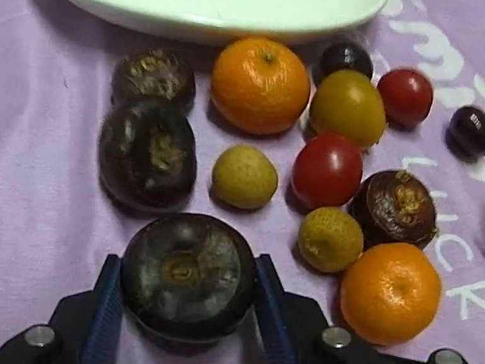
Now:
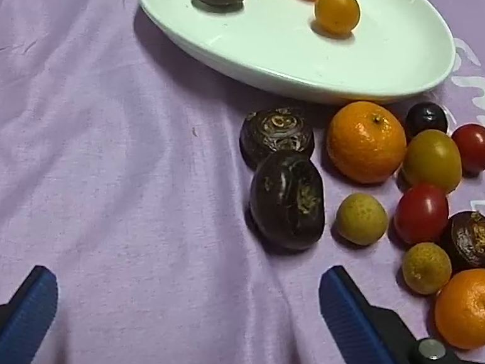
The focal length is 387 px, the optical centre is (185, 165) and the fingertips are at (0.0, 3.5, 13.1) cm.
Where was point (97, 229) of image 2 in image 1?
out of view
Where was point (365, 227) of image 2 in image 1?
[242, 187]
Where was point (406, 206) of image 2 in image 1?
[305, 162]
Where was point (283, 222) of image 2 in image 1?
[126, 179]
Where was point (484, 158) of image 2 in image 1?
[419, 108]
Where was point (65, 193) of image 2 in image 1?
out of view
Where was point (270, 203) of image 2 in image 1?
[112, 156]
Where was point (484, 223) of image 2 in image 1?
[414, 185]
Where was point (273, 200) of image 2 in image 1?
[114, 152]
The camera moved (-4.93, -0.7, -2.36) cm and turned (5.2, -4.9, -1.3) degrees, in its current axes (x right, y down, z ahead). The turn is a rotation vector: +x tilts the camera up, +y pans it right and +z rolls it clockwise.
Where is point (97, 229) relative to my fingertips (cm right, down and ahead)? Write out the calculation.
Match in image 1: out of view, so can't triangulate
Estimated depth ≈ 17.5 cm
Right of the camera ≈ -4.1 cm
Down from the camera ≈ 3.0 cm
From the fingertips = (right, down, depth) - fingertips = (-4.1, 3.0, 17.5) - (0.0, 3.5, 13.1) = (-4.1, -0.5, 4.4) cm
Between the fingers? no
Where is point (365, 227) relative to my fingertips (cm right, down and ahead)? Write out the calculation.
Match in image 1: (242, 187)
Lens distortion: too large to triangulate
Estimated depth ≈ 16.3 cm
Right of the camera ≈ 8.3 cm
Down from the camera ≈ 2.9 cm
From the fingertips = (right, down, depth) - fingertips = (8.3, 2.9, 16.3) - (0.0, 3.5, 13.1) = (8.3, -0.6, 3.2) cm
Between the fingers? no
